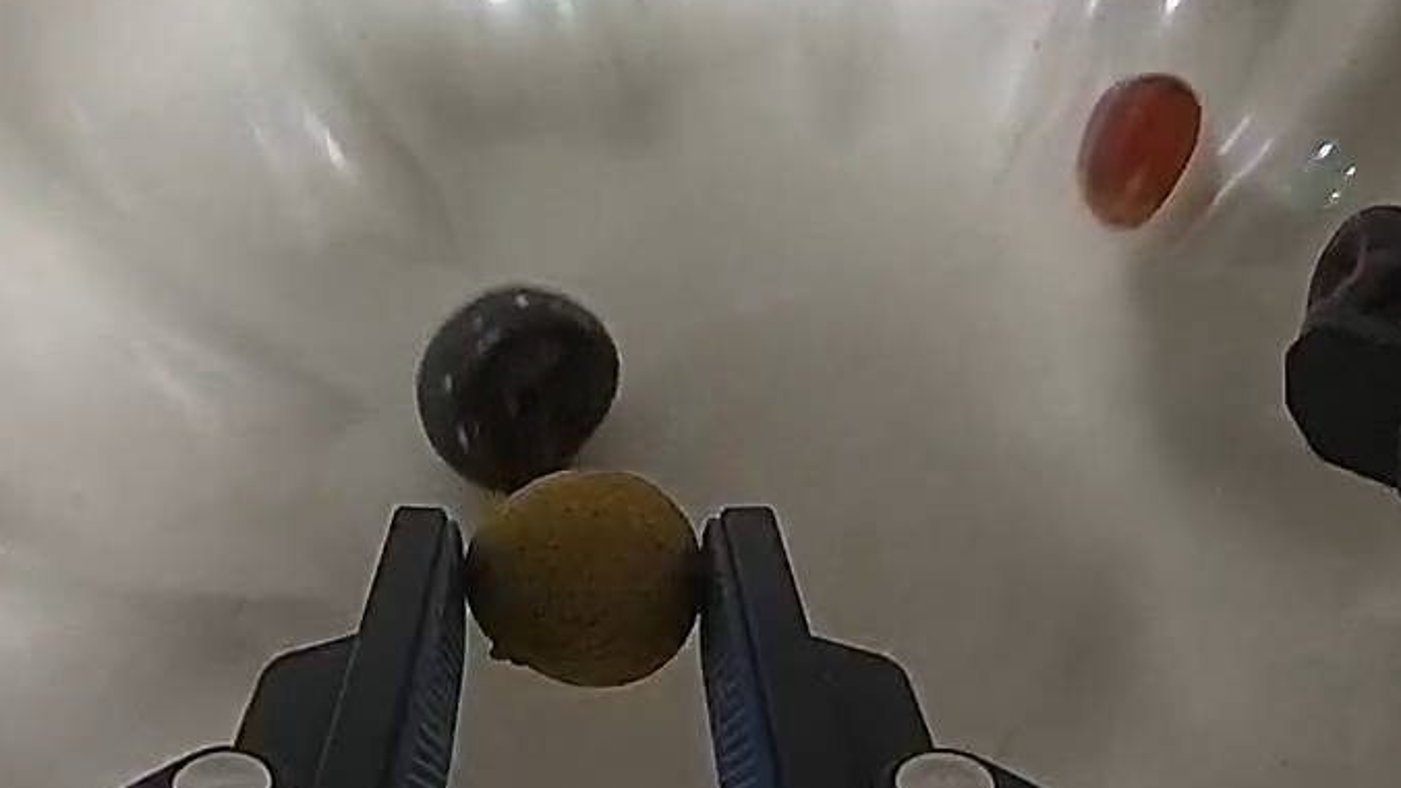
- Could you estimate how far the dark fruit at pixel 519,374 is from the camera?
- 17.1 centimetres
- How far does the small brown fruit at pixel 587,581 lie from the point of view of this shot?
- 11.4 centimetres
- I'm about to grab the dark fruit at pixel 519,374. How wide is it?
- 2.6 centimetres
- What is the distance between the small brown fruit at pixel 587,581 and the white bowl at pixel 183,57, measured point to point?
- 11.3 centimetres
